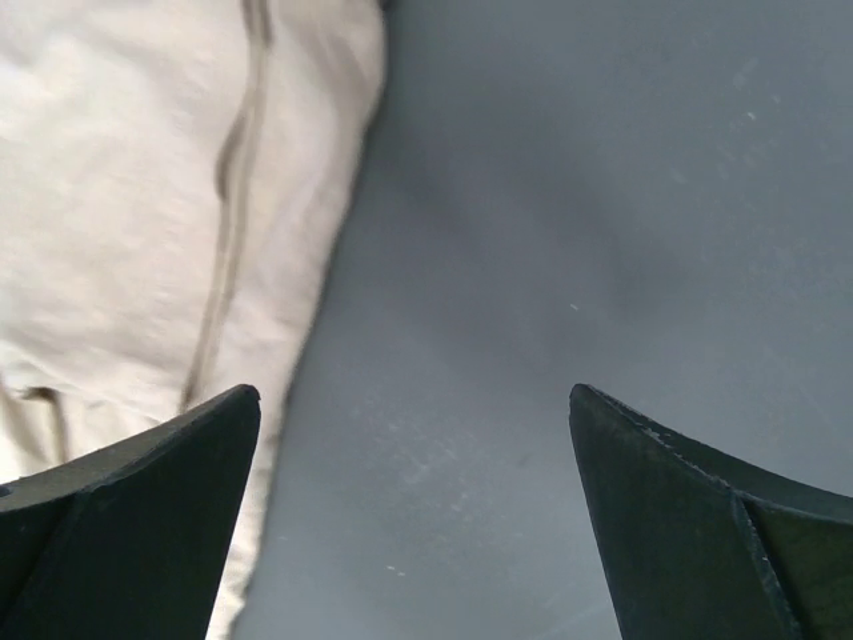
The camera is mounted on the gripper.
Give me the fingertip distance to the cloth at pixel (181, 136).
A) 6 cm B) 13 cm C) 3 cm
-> B) 13 cm
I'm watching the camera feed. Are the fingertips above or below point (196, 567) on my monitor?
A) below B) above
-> B) above
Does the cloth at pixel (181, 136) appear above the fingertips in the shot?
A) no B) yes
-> B) yes
